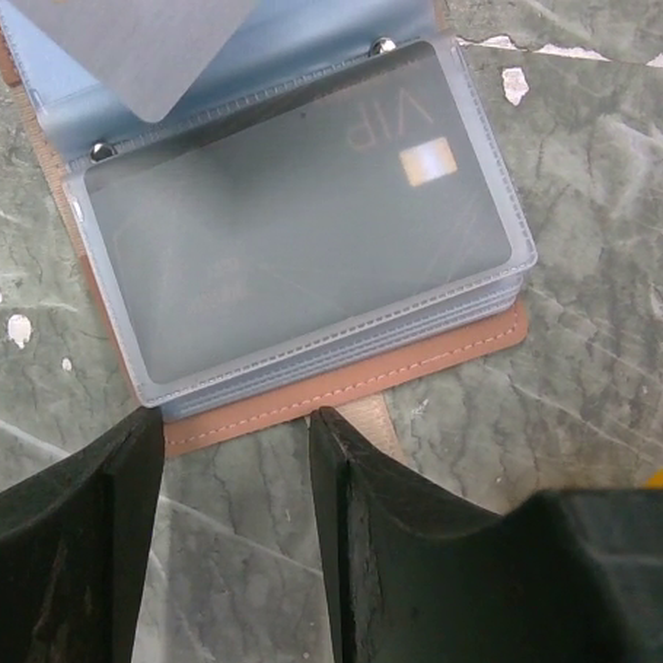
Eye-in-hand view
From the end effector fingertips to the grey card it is 8.9cm.
